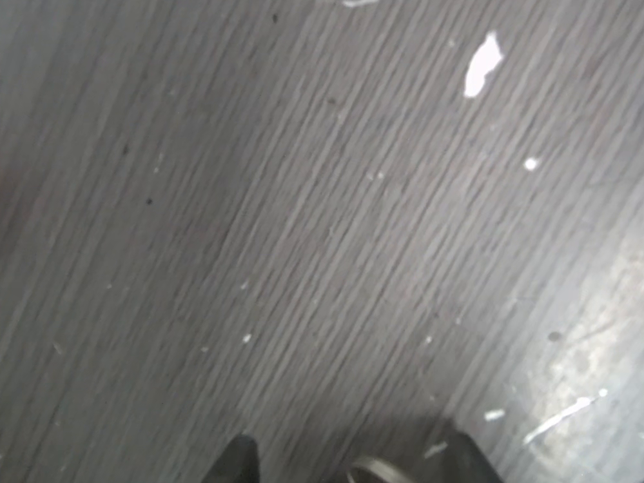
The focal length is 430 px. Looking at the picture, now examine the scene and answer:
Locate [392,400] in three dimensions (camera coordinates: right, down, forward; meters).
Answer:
(0.017, 0.034, 0.101)

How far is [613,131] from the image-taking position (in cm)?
8.6

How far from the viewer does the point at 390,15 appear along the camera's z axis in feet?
0.31

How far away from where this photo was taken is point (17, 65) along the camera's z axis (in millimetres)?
114

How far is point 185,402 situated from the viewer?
11.2 cm

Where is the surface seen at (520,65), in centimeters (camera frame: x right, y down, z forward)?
(4.3, -3.5, 8.9)

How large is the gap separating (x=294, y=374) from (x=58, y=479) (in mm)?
70

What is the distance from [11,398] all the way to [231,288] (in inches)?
2.69

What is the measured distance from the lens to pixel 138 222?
11.0 cm

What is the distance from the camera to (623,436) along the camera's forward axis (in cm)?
9.1

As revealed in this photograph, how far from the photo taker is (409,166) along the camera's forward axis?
9.5cm

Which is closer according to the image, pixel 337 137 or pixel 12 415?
pixel 337 137

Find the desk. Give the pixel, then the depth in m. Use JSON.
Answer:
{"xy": [316, 183], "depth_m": 0.100}

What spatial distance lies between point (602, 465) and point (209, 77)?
12.0 centimetres

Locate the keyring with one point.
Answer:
(381, 476)

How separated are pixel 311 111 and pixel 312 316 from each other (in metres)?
0.04

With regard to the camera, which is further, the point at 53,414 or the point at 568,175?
the point at 53,414

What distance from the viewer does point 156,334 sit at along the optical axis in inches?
4.40
